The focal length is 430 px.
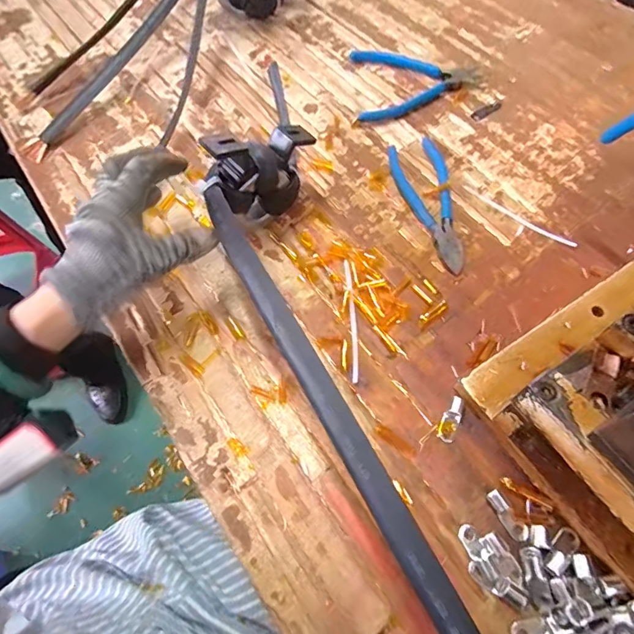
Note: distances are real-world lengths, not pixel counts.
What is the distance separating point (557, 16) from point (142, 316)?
58.9 cm

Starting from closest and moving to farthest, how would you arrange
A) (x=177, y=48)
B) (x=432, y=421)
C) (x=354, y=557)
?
(x=354, y=557)
(x=432, y=421)
(x=177, y=48)

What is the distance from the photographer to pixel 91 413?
1013 millimetres

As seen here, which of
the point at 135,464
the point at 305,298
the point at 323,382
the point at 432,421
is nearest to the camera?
the point at 323,382

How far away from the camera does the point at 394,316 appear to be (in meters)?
0.345

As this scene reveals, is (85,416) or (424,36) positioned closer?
(424,36)

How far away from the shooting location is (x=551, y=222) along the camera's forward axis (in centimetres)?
38.1

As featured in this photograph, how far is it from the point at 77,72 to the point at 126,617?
567 millimetres

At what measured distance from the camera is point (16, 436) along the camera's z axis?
0.908ft

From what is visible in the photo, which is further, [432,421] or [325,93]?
[325,93]

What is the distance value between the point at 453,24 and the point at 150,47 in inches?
14.67

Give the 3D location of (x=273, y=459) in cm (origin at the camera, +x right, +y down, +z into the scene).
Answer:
(-3.0, 10.0, 30.0)

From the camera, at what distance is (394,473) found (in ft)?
0.958

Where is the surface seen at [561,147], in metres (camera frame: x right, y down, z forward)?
(0.240, -0.167, 0.420)

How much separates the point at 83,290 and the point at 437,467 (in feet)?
0.873

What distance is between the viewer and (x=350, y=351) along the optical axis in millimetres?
332

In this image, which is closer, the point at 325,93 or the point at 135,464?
the point at 325,93

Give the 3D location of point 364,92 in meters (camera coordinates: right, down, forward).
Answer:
(0.053, -0.251, 0.477)

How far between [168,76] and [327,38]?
19.8cm

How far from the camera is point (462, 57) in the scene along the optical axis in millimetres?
491

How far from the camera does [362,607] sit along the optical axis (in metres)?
0.257

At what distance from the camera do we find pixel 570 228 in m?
0.376

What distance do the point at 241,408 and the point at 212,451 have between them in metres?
0.036
